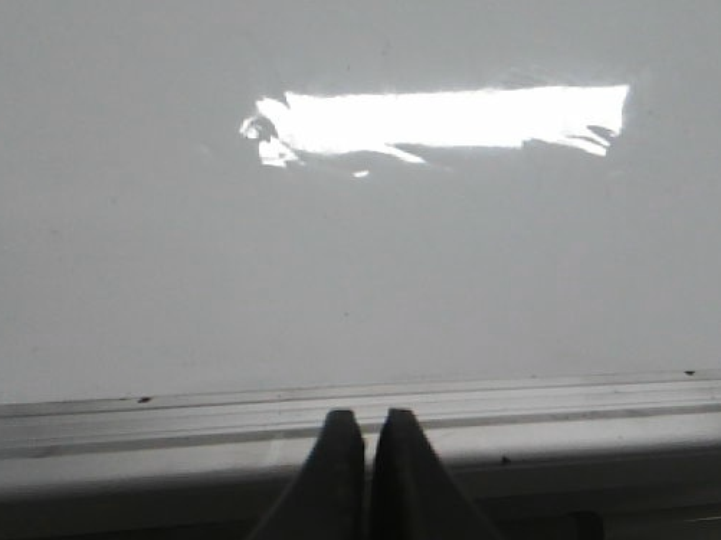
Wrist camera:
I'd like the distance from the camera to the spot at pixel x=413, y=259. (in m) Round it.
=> 0.18
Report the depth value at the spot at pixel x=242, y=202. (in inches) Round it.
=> 7
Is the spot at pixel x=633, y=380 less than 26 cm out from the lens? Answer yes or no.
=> Yes.
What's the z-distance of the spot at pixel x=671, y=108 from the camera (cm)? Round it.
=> 21
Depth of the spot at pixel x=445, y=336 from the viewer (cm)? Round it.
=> 18
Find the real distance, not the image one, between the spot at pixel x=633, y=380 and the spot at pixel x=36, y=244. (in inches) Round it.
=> 6
